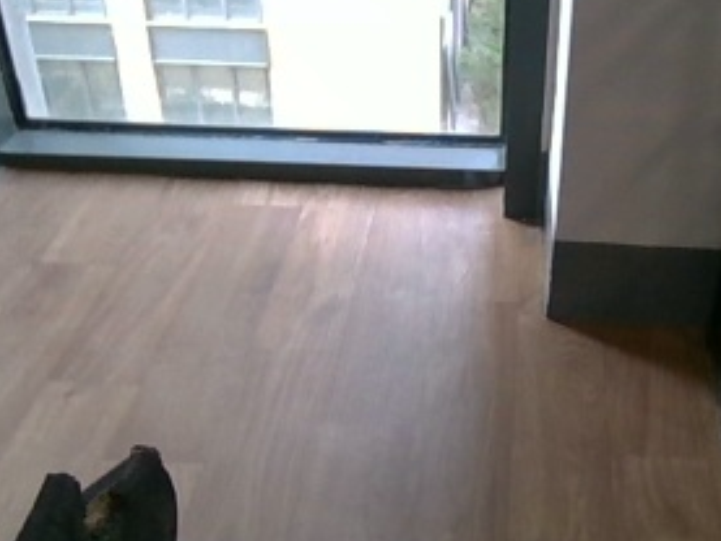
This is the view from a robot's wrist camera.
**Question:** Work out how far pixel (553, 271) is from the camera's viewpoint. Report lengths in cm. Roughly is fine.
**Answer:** roughly 108cm

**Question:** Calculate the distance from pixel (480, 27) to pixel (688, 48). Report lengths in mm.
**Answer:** roughly 554mm

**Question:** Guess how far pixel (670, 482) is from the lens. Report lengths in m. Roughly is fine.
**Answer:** roughly 0.87m

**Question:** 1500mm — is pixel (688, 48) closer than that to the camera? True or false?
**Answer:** true

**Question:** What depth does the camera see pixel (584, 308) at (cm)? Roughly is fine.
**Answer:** roughly 110cm

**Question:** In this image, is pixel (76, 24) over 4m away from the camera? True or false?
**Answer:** false

